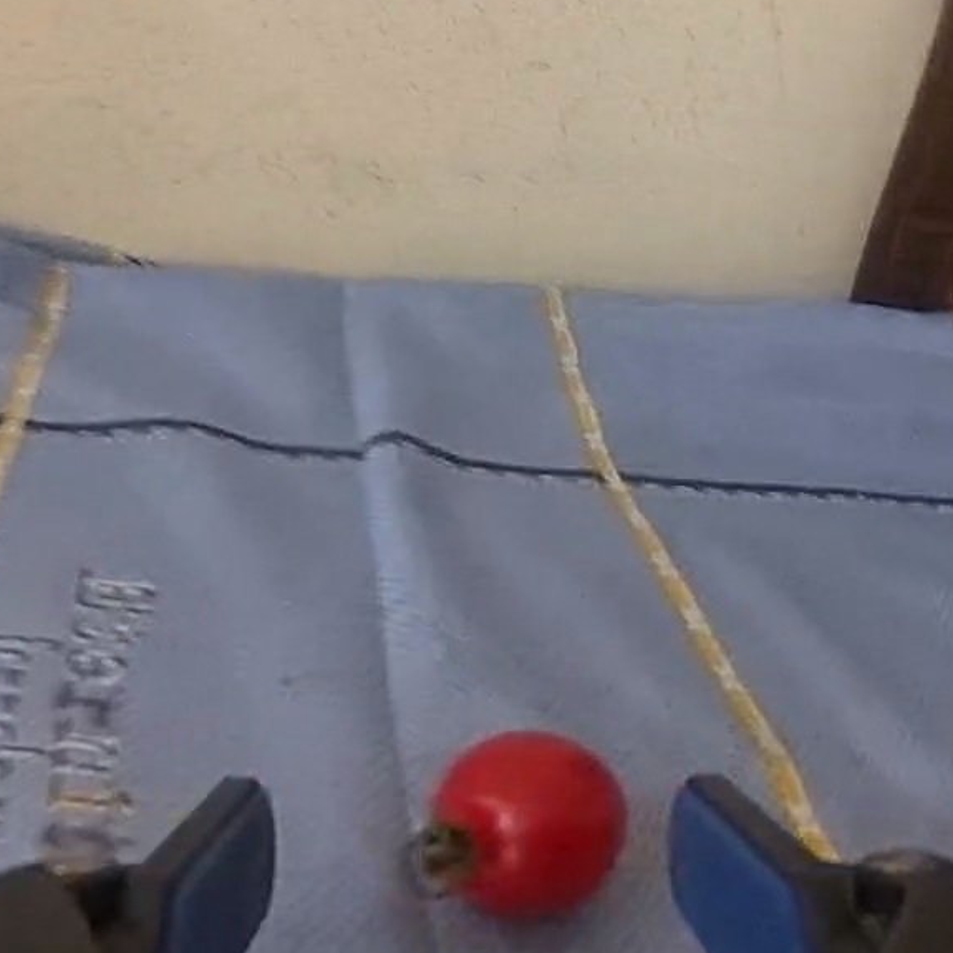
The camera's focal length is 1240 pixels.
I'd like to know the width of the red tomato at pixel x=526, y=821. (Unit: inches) 1.1 inches
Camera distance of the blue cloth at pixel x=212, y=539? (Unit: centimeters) 25.9 centimeters
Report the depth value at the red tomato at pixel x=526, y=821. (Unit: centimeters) 17.5 centimeters
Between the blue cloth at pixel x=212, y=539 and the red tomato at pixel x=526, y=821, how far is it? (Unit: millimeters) 112 millimeters
